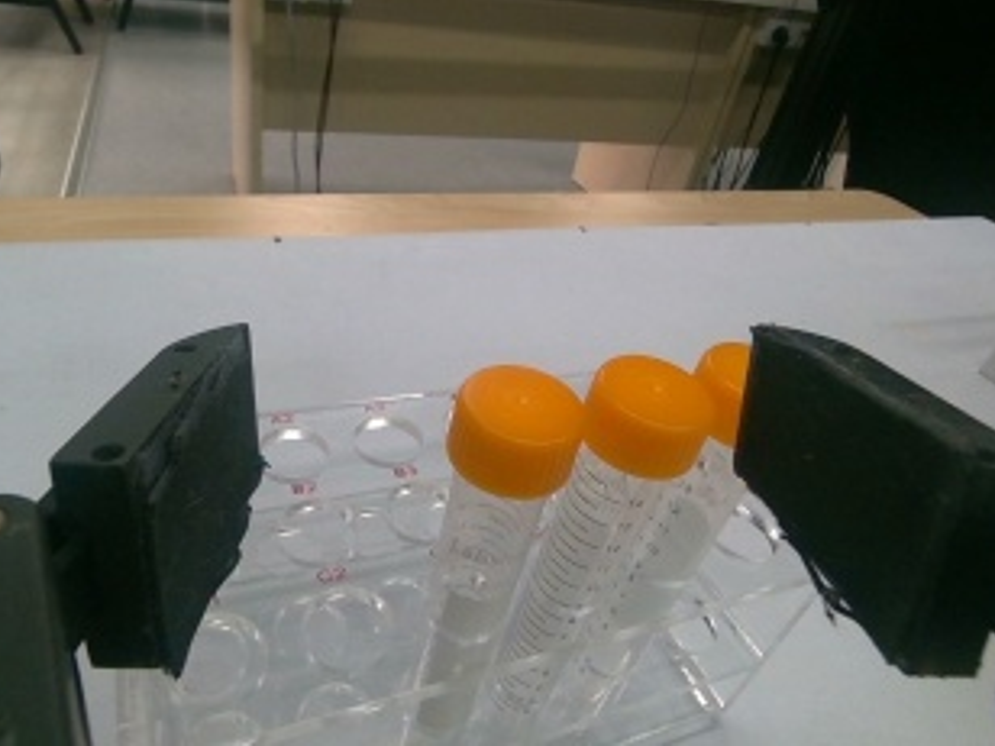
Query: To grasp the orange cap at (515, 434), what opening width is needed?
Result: Around 1.9cm, I'd say.
